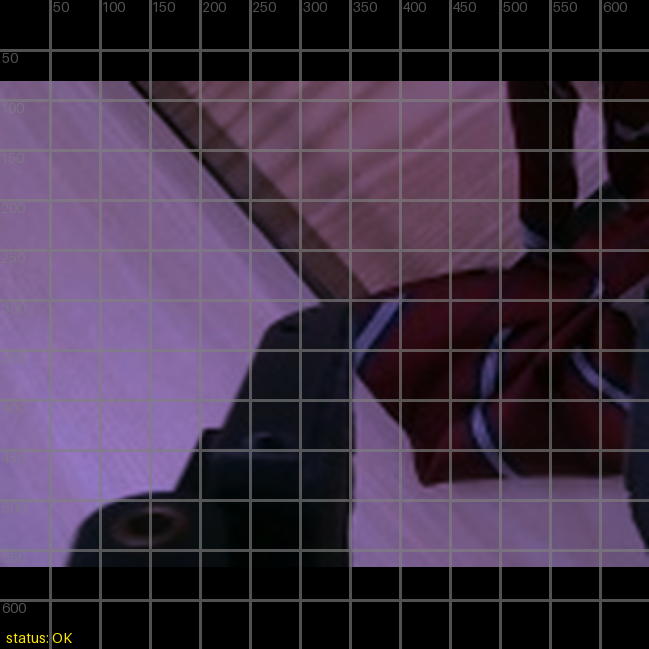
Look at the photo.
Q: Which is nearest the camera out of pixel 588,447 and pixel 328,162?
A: pixel 588,447
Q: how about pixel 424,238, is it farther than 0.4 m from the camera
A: no
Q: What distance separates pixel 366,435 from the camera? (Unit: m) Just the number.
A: 0.253
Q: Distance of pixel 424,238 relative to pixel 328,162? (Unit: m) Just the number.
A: 0.038
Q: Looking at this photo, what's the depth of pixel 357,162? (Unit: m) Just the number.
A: 0.262
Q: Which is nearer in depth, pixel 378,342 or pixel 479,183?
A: pixel 378,342
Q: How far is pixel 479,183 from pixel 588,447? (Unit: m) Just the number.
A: 0.079
